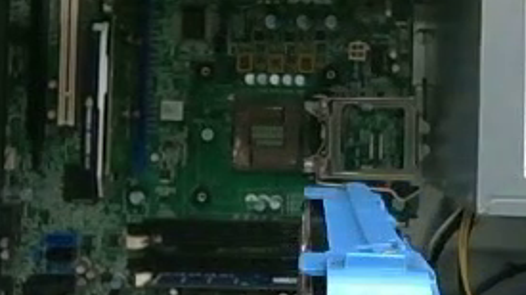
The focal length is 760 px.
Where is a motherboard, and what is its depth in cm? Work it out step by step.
Position in the image: (190, 87)
Endpoints: (8, 120), (417, 139)
Apparent size = sqrt((417 - 8)**2 + (139 - 120)**2) = 409 px
True size ~ 24.2 cm
Depth = focal length * true size / apparent size = 760 * 24.2 / 409 = 45.0 cm
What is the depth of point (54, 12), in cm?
45.3
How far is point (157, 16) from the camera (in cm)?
45.5
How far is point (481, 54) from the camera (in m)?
0.316
